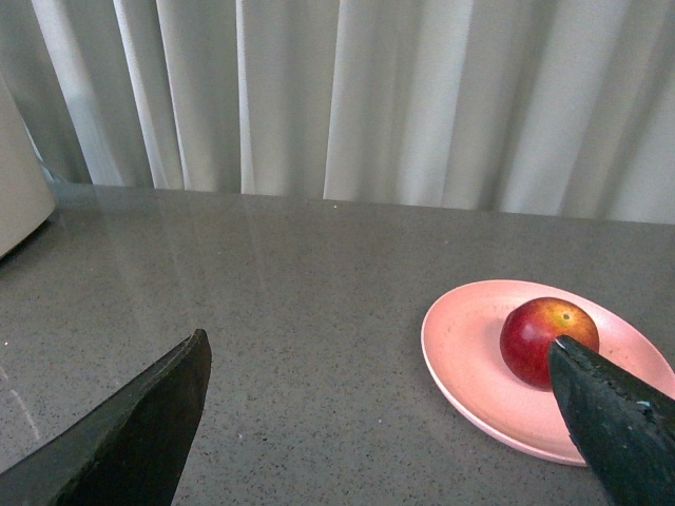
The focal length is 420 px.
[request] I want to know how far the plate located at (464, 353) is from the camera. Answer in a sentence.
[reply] I'd say 419 millimetres.
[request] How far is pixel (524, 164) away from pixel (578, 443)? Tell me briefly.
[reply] Around 662 millimetres, point to point.
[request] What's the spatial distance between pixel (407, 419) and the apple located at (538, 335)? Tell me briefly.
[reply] Around 132 millimetres.
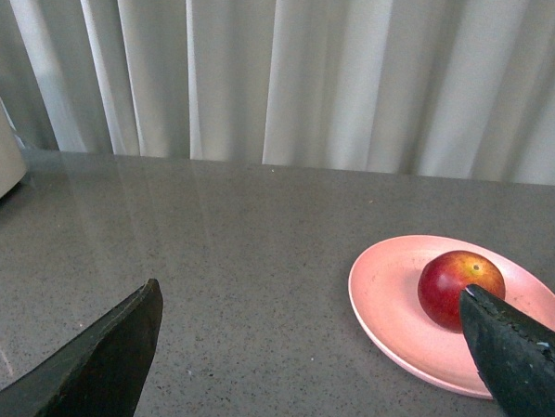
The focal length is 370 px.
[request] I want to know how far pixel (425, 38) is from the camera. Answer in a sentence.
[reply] I'd say 602 millimetres.
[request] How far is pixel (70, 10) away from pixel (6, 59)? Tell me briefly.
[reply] Around 186 millimetres, point to point.
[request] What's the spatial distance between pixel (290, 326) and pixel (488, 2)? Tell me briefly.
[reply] Around 551 millimetres.
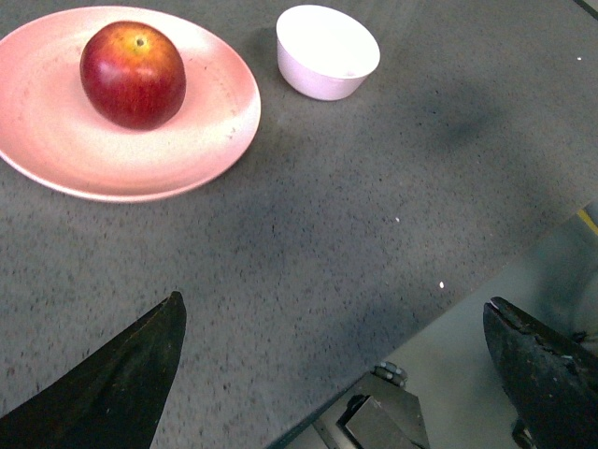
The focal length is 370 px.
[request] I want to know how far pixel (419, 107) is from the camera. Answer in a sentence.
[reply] I'd say 450 millimetres.
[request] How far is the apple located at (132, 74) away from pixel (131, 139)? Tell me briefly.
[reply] Around 63 millimetres, point to point.
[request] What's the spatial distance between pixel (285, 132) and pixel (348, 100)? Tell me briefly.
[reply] Around 99 millimetres.
